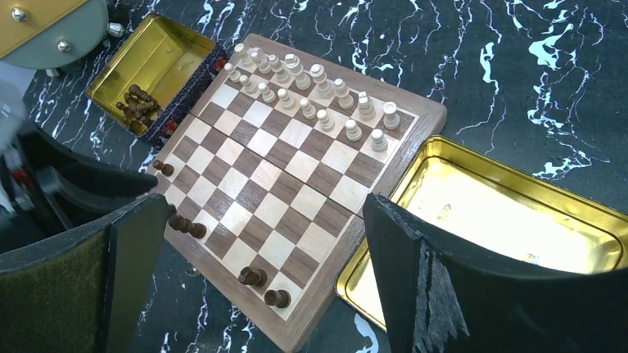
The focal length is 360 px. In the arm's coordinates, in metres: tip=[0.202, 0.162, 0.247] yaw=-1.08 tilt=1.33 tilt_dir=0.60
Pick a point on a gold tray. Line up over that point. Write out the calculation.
Gold tray: pixel (527, 219)
Where the gripper would land: (360, 269)
Offset right in the picture ~ 0.149 m
Offset up in the picture ~ 0.035 m
Picture right, in the arm's axes = (cos(yaw), sin(yaw)) = (cos(-1.08), sin(-1.08)) = (0.471, -0.882)
Picture up, in the arm's axes = (-sin(yaw), cos(yaw)) = (0.882, 0.471)
Move = offset right * picture right + offset up * picture up = 0.149 * (0.471, -0.882) + 0.035 * (0.882, 0.471) = (0.101, -0.115) m
Goal = tip + move = (0.202, 0.162) + (0.101, -0.115) = (0.303, 0.047) m
Distance to move = sqrt(0.101**2 + (-0.115)**2) = 0.153 m
Lined up before moving (within 0.02 m)? 0.153 >= 0.02, so no
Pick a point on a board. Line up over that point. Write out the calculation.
Board: pixel (272, 181)
Where the gripper would land: (360, 269)
Offset right in the picture ~ -0.087 m
Offset up in the picture ~ 0.099 m
Picture right, in the arm's axes = (cos(yaw), sin(yaw)) = (cos(-1.08), sin(-1.08)) = (0.471, -0.882)
Picture up, in the arm's axes = (-sin(yaw), cos(yaw)) = (0.882, 0.471)
Move = offset right * picture right + offset up * picture up = -0.087 * (0.471, -0.882) + 0.099 * (0.882, 0.471) = (0.046, 0.123) m
Goal = tip + move = (0.202, 0.162) + (0.046, 0.123) = (0.248, 0.285) m
Distance to move = sqrt(0.046**2 + 0.123**2) = 0.131 m
Lined up before moving (within 0.02 m)? 0.131 >= 0.02, so no
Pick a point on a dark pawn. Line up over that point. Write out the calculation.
Dark pawn: pixel (277, 297)
Where the gripper would land: (360, 269)
Offset right in the picture ~ -0.071 m
Offset up in the picture ~ -0.024 m
Picture right, in the arm's axes = (cos(yaw), sin(yaw)) = (cos(-1.08), sin(-1.08)) = (0.471, -0.882)
Picture up, in the arm's axes = (-sin(yaw), cos(yaw)) = (0.882, 0.471)
Move = offset right * picture right + offset up * picture up = -0.071 * (0.471, -0.882) + (-0.024) * (0.882, 0.471) = (-0.055, 0.051) m
Goal = tip + move = (0.202, 0.162) + (-0.055, 0.051) = (0.147, 0.213) m
Distance to move = sqrt((-0.055)**2 + 0.051**2) = 0.075 m
Lined up before moving (within 0.02 m)? 0.075 >= 0.02, so no
